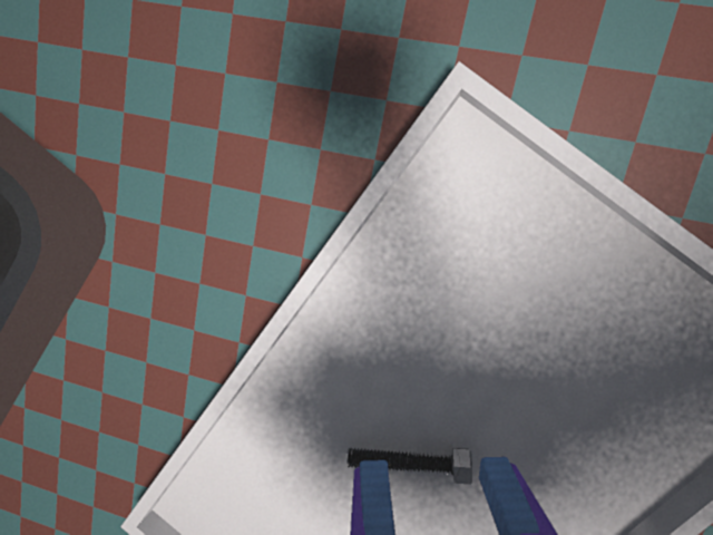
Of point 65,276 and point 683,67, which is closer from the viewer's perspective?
point 683,67

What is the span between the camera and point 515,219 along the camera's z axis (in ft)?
0.385

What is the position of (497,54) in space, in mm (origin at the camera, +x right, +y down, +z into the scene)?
(38, -58, 114)

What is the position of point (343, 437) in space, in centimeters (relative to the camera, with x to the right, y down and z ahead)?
(-0.4, 5.6, 13.8)

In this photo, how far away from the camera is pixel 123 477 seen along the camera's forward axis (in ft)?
0.534

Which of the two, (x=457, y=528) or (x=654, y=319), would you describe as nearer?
(x=654, y=319)

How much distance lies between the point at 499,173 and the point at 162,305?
11.8 cm

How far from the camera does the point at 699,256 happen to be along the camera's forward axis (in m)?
0.103

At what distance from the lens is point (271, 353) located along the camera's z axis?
0.138 metres

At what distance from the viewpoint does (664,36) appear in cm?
10.6

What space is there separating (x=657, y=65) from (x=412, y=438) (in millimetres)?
124

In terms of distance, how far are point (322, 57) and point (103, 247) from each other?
99 mm

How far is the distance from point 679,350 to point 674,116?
62 mm

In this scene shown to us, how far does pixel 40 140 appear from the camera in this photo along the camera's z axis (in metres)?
0.145

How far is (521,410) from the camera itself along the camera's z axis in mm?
126

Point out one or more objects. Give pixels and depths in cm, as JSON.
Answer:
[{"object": "tray", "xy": [470, 350], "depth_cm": 12.6}, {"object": "bolt", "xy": [417, 461], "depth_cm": 12.8}]

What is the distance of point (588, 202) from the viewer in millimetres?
113

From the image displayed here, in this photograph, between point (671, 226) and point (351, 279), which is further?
point (351, 279)
